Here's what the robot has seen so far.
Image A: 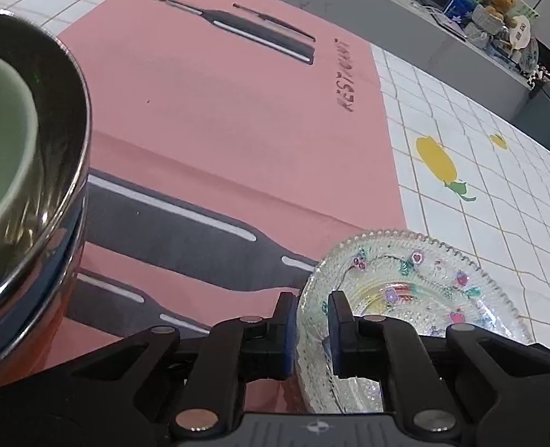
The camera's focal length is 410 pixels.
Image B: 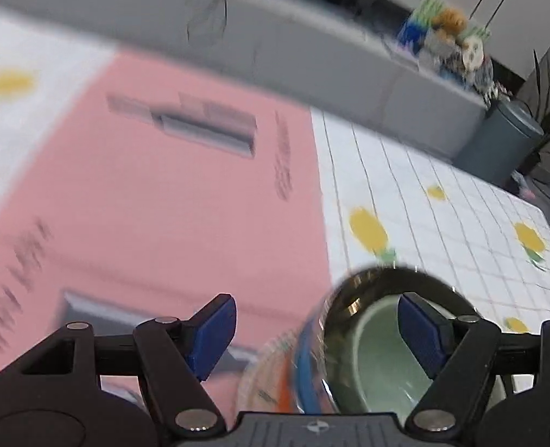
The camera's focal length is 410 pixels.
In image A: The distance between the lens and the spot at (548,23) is 134 centimetres.
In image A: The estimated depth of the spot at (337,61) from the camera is 40 centimetres.
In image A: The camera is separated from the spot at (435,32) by 127 centimetres.
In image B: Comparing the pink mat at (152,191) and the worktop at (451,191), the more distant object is the worktop.
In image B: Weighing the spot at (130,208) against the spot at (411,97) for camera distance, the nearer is the spot at (130,208).
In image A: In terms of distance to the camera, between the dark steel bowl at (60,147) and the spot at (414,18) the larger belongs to the spot at (414,18).
